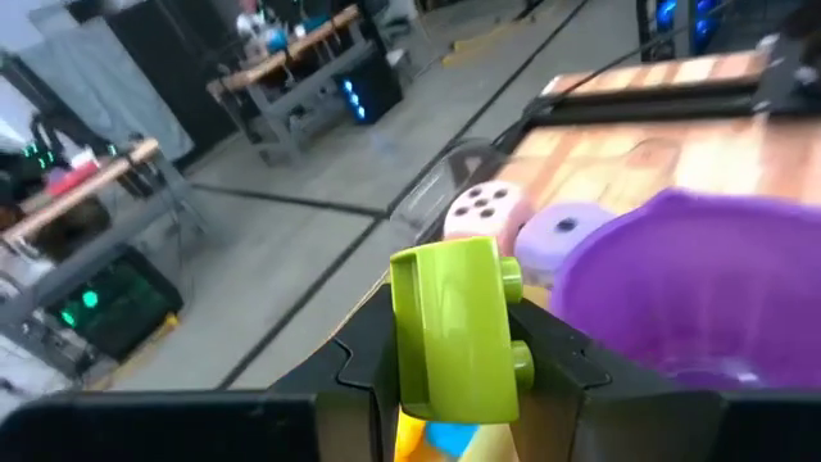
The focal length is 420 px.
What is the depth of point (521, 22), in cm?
411.5
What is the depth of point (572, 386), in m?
0.061
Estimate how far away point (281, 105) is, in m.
3.234
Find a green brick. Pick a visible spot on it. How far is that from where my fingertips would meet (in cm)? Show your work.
Where the fingertips would meet: at (451, 307), depth ≈ 11.0 cm
Green brick: at (452, 330), depth ≈ 7.7 cm
Forward = object depth - fingertip depth = 7.7 - 11.0 = -3.3 cm
Right of the fingertips ≈ -0.3 cm
Down from the fingertips ≈ -0.1 cm
Total distance = √(forward² + right² + down²) = √((-3.3)² + (-0.3)² + (-0.1)²) = 3.3 cm
